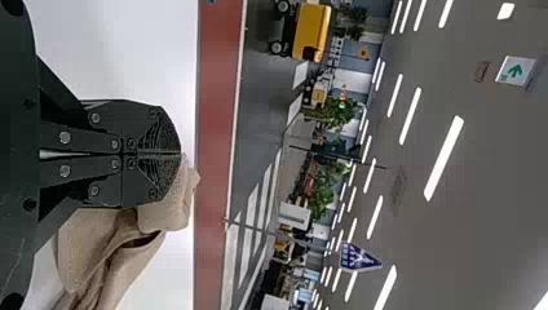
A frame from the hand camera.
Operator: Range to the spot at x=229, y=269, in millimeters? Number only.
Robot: 4557
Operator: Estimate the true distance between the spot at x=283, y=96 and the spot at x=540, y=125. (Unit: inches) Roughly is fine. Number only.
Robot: 165
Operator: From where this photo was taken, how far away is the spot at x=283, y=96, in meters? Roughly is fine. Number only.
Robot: 5.80
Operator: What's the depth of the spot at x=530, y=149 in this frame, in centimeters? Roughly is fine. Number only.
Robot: 228
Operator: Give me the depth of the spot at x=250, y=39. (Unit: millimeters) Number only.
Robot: 3220
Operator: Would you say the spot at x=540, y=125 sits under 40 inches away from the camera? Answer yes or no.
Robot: no
